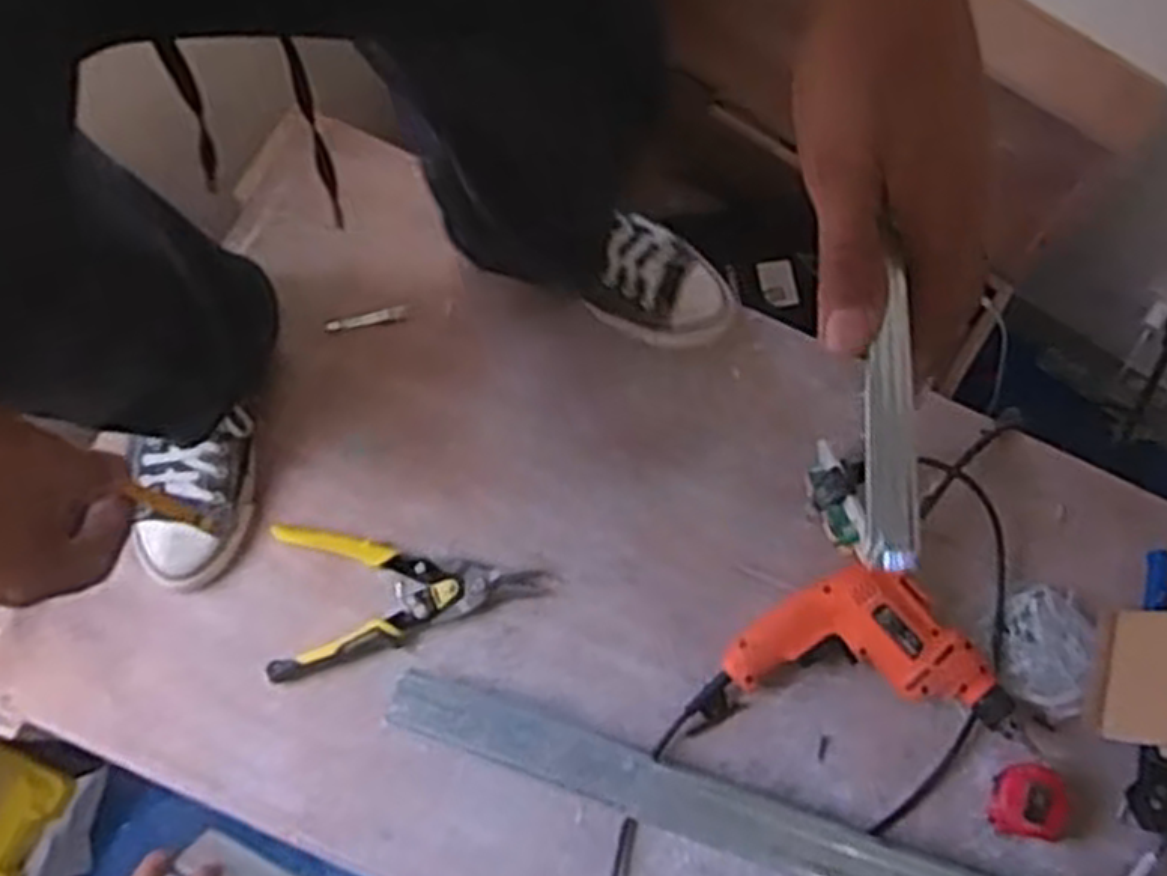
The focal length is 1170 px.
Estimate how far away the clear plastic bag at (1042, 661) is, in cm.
107.3
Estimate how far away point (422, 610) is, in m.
1.034
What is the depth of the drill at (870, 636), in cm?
105.9
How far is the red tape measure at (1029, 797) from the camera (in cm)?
102.2
